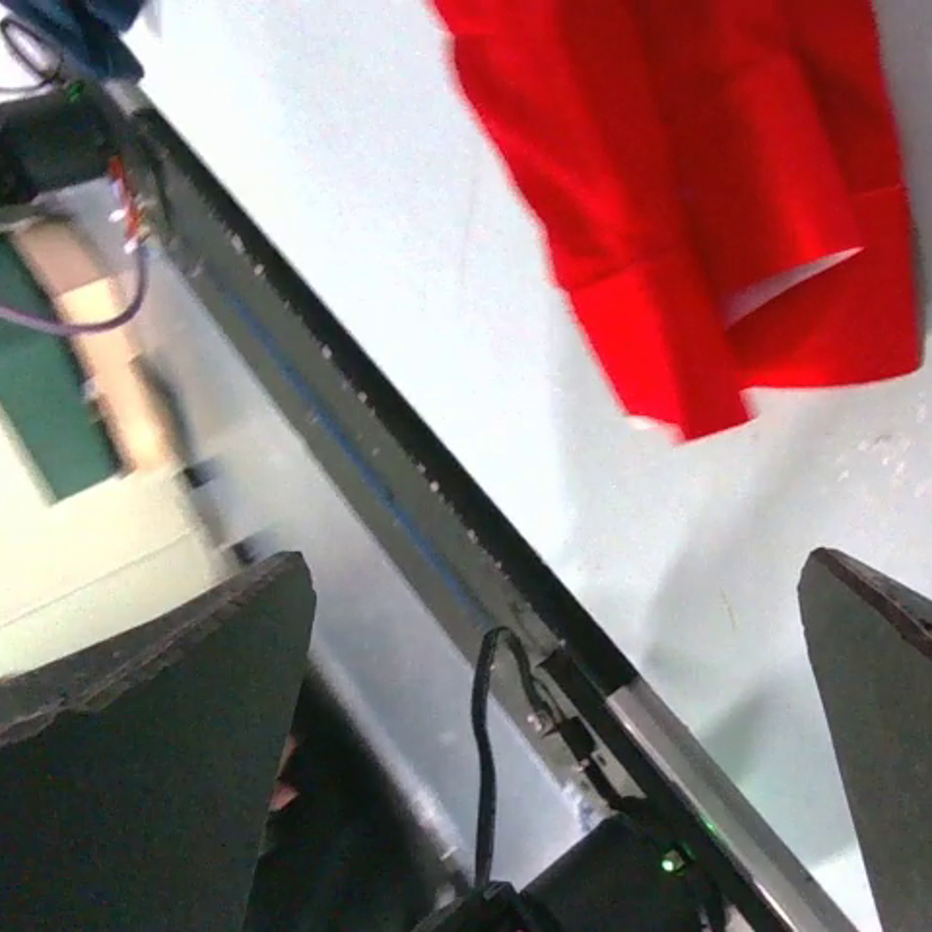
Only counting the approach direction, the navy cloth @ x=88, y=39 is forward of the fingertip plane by 13.6 inches.
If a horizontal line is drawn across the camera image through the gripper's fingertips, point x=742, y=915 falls below it.
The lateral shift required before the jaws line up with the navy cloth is 9.3 inches left.
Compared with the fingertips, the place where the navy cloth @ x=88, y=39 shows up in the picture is higher.
